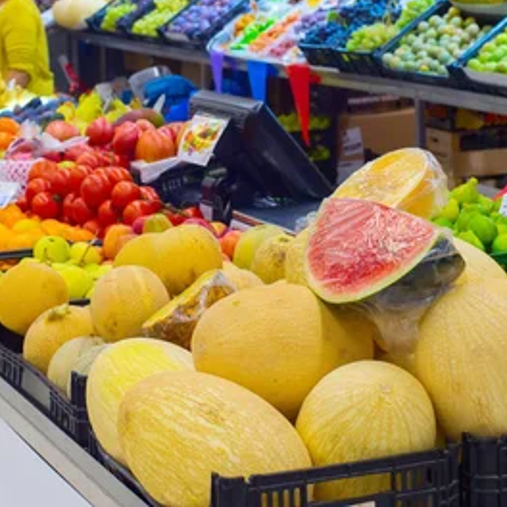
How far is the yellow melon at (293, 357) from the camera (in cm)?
190.6
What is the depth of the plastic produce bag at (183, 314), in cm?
223.2
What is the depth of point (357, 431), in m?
1.752
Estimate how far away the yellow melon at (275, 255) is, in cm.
248.4
